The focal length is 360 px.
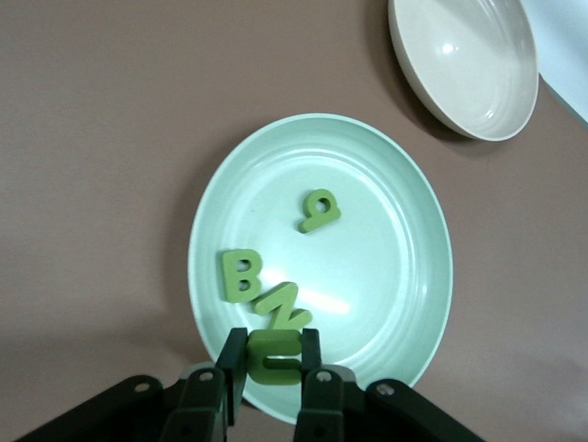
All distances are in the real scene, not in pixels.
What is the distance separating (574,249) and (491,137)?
0.190 metres

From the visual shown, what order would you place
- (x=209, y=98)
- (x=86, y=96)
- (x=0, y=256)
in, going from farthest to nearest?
(x=209, y=98) > (x=86, y=96) > (x=0, y=256)

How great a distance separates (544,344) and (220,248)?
346 mm

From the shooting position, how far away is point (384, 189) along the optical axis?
26.9cm

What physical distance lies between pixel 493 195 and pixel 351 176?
177 mm

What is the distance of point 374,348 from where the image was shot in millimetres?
257

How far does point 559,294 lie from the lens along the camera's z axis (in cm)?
37.7

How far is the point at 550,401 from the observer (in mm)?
346

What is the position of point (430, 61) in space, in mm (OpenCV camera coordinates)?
(125, -145, 325)

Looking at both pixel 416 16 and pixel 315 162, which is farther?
pixel 416 16

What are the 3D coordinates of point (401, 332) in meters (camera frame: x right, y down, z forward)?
(0.080, 0.083, 0.266)

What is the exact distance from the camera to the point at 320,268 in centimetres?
24.6

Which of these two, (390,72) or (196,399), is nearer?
(196,399)

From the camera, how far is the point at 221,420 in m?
0.102

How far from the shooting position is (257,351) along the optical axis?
151 mm

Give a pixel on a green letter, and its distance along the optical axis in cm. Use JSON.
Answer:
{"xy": [273, 362], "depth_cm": 15.3}

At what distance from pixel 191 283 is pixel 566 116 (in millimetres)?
483

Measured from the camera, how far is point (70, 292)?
0.599 ft
